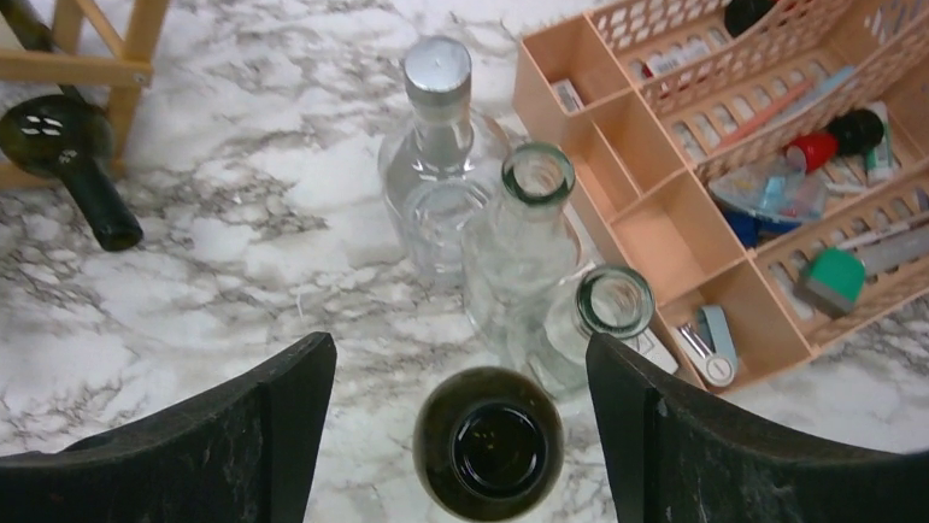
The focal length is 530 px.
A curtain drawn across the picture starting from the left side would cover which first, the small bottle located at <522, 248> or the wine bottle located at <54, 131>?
The wine bottle
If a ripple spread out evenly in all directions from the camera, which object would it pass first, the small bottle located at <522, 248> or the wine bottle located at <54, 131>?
The small bottle
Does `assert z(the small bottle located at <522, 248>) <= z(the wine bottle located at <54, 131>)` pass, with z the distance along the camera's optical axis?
Yes
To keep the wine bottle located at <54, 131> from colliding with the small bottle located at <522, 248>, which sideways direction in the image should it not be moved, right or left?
Right
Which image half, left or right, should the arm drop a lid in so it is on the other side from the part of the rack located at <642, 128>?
Left
